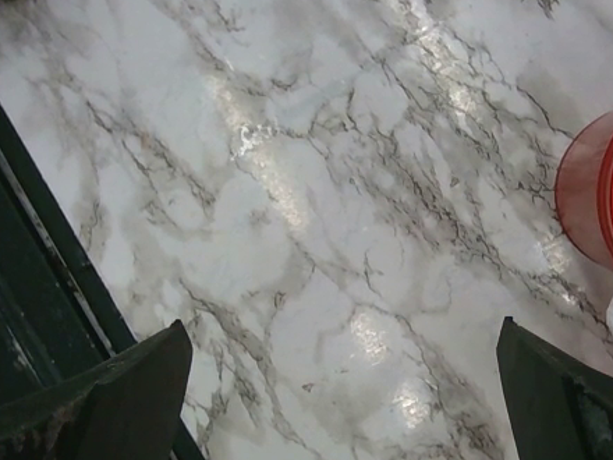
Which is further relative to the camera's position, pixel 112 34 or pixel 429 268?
pixel 112 34

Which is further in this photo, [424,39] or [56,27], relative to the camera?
[56,27]

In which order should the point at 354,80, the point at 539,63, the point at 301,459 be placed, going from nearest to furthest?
the point at 539,63
the point at 354,80
the point at 301,459

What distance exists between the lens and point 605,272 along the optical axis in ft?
1.11

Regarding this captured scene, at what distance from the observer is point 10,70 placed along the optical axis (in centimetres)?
45.6

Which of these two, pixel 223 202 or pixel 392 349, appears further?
pixel 223 202

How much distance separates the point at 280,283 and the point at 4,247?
0.784 ft

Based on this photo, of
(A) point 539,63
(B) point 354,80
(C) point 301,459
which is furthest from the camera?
(C) point 301,459

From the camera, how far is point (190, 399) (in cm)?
43.5

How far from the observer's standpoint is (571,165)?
0.30 m

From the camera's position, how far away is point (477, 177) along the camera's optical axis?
0.36m

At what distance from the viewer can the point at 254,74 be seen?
1.305 ft

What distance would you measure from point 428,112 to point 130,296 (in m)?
0.27

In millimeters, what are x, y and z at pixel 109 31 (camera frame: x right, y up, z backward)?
(-144, 146, -428)

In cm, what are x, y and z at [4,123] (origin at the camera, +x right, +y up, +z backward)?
(-23.8, 8.4, -46.5)

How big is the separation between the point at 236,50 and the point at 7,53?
7.47 inches

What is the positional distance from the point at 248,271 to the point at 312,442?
0.455 ft

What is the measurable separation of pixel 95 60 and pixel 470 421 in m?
0.38

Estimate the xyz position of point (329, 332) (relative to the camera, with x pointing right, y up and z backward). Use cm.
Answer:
(1.7, -7.5, -39.7)

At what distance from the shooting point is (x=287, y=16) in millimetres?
387

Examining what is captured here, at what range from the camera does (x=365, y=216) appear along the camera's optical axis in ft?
1.25

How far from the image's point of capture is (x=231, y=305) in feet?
1.37

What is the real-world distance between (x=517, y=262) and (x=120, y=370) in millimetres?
300
